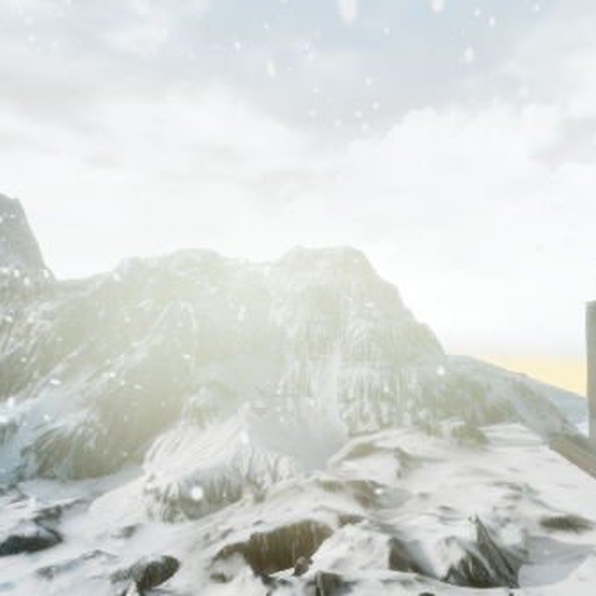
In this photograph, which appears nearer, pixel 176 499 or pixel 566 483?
pixel 566 483

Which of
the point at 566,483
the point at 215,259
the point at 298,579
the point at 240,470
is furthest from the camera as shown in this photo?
the point at 215,259

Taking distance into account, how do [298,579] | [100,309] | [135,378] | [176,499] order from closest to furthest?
[298,579]
[176,499]
[135,378]
[100,309]

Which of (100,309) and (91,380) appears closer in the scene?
(91,380)

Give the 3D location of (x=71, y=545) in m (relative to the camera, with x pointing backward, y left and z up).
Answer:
(-9.00, 3.42, -3.75)

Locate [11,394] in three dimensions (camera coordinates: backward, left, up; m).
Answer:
(-14.81, 7.19, -2.43)

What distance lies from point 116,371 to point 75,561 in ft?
21.3

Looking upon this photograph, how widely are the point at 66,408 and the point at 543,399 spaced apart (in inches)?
505

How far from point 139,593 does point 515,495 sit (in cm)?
497

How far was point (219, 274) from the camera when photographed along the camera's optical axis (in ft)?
68.4

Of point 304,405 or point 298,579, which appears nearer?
point 298,579

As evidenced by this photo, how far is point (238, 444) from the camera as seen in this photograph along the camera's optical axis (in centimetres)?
1201

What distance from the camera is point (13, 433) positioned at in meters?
12.6

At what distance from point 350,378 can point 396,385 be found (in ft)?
3.79

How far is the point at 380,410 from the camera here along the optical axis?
44.2 ft

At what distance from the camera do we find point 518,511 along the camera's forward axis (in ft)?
24.5

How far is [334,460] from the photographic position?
11902mm

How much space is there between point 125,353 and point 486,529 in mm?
10544

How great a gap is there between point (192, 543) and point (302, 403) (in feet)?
19.7

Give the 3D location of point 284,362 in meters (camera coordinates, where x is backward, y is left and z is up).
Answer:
(-15.20, 0.32, -1.71)

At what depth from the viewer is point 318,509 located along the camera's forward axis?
25.2ft

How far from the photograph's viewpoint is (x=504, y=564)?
6.02 m

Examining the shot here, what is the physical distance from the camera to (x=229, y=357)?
15.6 m
